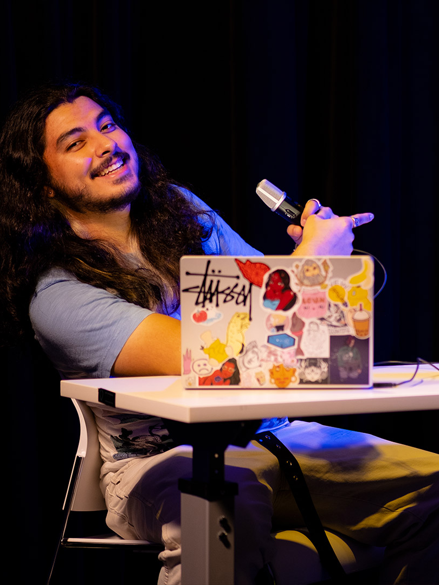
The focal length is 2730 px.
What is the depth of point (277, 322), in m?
4.275
